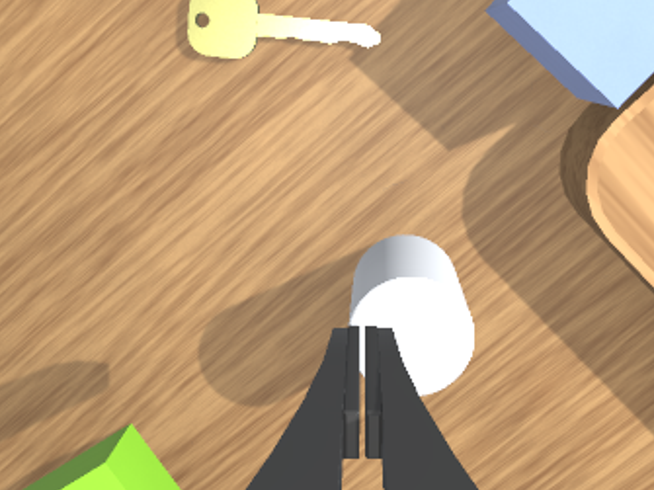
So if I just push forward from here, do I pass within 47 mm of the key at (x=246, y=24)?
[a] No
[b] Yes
a
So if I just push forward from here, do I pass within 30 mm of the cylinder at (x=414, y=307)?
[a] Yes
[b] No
a
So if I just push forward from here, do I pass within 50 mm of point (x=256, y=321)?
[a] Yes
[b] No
a
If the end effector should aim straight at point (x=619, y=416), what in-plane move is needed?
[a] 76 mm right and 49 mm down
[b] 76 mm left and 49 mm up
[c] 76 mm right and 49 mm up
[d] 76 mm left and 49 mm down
a
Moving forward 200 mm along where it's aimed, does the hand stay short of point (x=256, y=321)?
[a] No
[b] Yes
a
